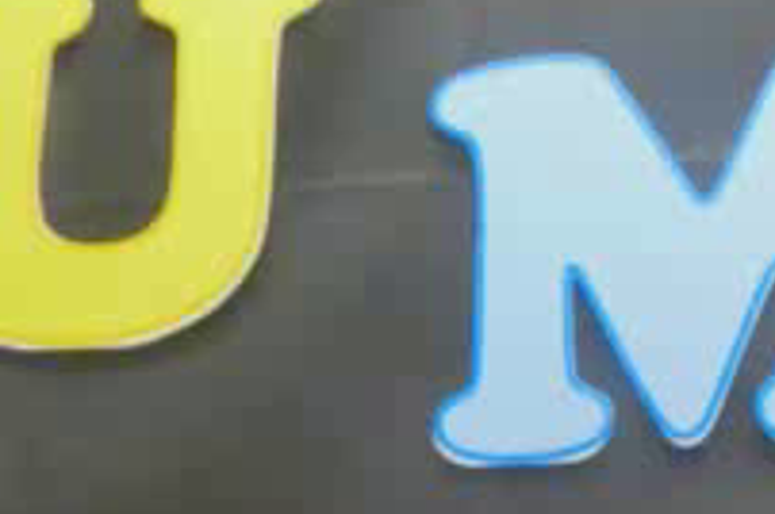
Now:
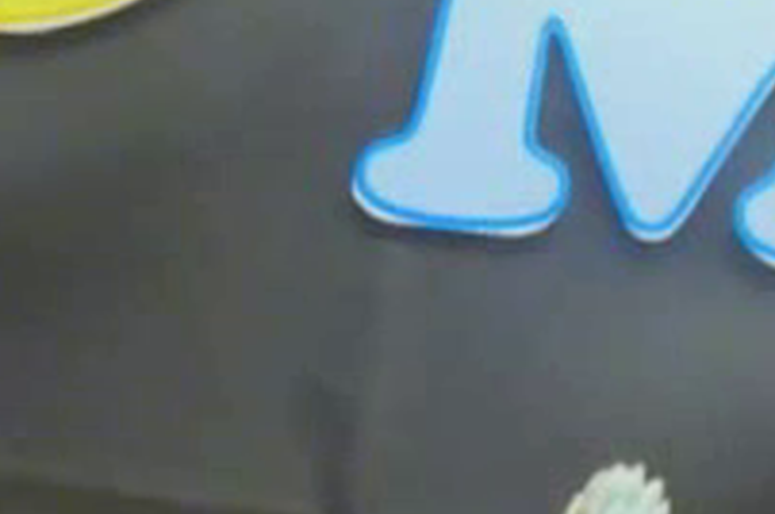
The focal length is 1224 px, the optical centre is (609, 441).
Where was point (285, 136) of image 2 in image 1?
[369, 402]
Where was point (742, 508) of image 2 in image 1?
out of view
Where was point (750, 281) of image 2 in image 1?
out of view
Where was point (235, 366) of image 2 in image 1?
out of view
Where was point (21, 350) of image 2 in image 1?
out of view
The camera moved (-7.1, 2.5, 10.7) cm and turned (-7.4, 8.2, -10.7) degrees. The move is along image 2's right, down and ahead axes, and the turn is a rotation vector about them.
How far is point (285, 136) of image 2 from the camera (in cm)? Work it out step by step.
In image 1: (369, 402)
Lens distortion: too large to triangulate
Depth by eye ~ 67.2 cm
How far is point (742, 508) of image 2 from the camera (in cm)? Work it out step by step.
In image 1: out of view, so can't triangulate
Depth by eye ~ 72.6 cm
